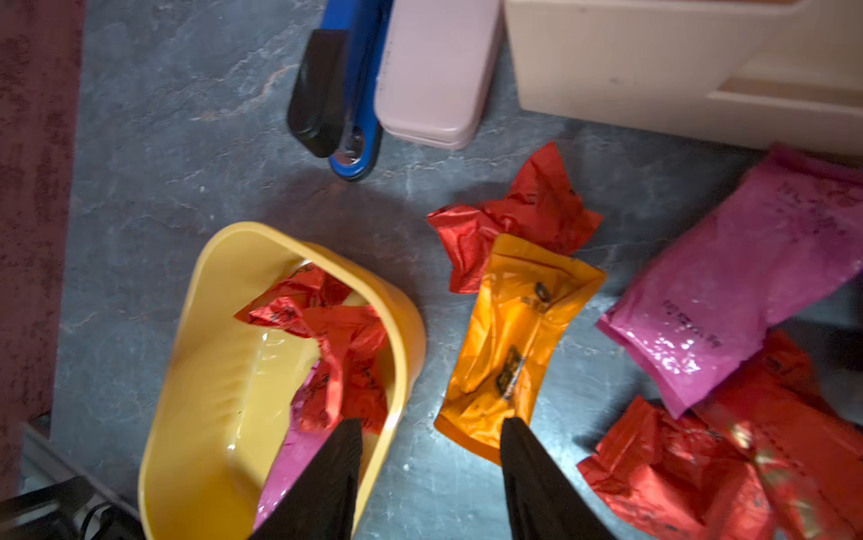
**Of the pink packet near 771,252 and the orange-yellow packet near 537,287, which is nearer to your fingertips?**
orange-yellow packet

**How far laterally do the gripper fingers have to travel to be aligned with the shallow mustard-yellow plastic storage box near 238,370? In cm, please.**
16.2 left

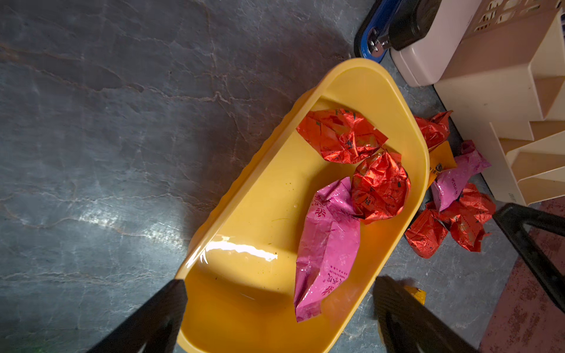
**How far laterally do the gripper fingers have to travel to be aligned with the shallow mustard-yellow plastic storage box near 236,271? In cm, please.**
4.5 left

